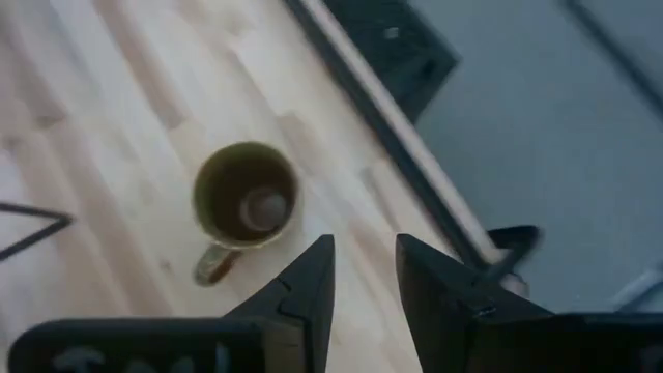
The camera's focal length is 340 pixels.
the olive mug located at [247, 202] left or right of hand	Left
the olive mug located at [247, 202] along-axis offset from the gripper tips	28.4 centimeters
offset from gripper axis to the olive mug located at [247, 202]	Left: 11.6 centimeters, down: 10.5 centimeters
